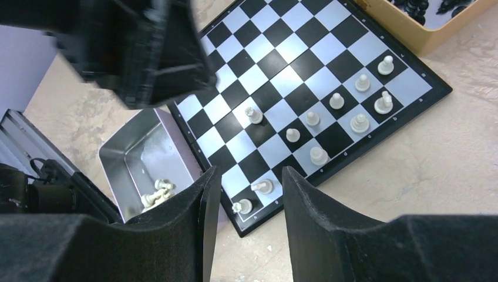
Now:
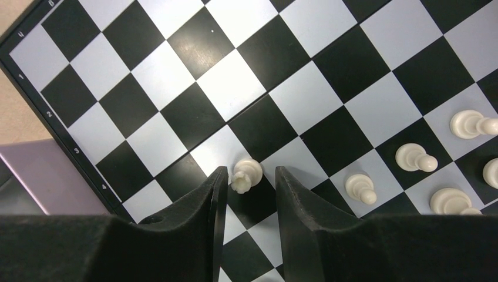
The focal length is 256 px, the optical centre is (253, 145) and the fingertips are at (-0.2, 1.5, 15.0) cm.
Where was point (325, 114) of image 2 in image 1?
[295, 87]
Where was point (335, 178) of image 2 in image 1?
[301, 117]
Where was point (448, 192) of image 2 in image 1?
[358, 118]
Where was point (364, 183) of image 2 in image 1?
[314, 117]
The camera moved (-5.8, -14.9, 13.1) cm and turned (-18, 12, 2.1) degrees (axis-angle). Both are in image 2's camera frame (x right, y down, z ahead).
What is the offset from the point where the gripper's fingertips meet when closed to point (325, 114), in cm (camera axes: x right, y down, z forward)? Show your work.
In image 1: (295, 87)
Lens distortion: small
With the camera's turn undone = (295, 87) rotated by (18, -12, -2.1) degrees = (239, -7)
Parallax in y = -7 − 114 = -121 px
Pixels from centre = -7 − 145 = -152 px
Depth = (focal length × move down − pixels from centre × move ahead) / parallax = (256 × (-14.9) − (-152) × 13.1) / (-121) = (-3814.4 − (-1991.2)) / (-121) = -1823.2 / (-121) = 15.1 cm
Right of the camera = (x − centre x) × depth / focal length = (325 − 253) × 15.1 / 256 = 4.2 cm
Down from the camera = (y − centre y) × depth / focal length = (114 − 145) × 15.1 / 256 = -1.8 cm
From the fingertips = (right, down, depth) − fingertips = (4.2, -1.8, 15.1) − (-0.2, 1.5, 15.0) = (4.4, -3.3, 0.1) cm
Between the fingers? no
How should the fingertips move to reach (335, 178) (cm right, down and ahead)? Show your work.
In image 1: (301, 117)
Lens distortion: small
With the camera's turn undone = (301, 117) rotated by (18, -12, -2.1) degrees = (246, 30)
Parallax in y = 30 − 178 = -148 px
Pixels from centre = 30 − 145 = -115 px
Depth = (focal length × move down − pixels from centre × move ahead) / parallax = (256 × (-14.9) − (-115) × 13.1) / (-148) = (-3814.4 − (-1506.5)) / (-148) = -2307.9 / (-148) = 15.6 cm
Right of the camera = (x − centre x) × depth / focal length = (335 − 253) × 15.6 / 256 = 5.0 cm
Down from the camera = (y − centre y) × depth / focal length = (178 − 145) × 15.6 / 256 = 2.0 cm
From the fingertips = (right, down, depth) − fingertips = (5.0, 2.0, 15.6) − (-0.2, 1.5, 15.0) = (5.2, 0.5, 0.6) cm
Between the fingers? no
